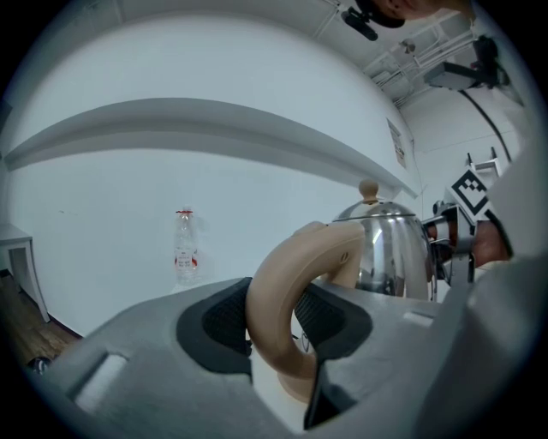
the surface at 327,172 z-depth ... 740 millimeters.
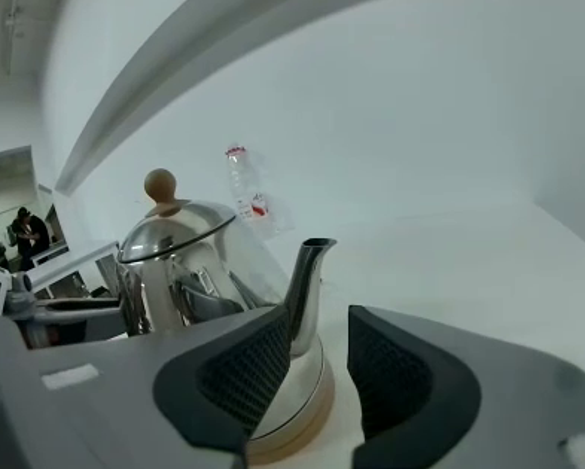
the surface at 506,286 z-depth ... 228 millimeters.
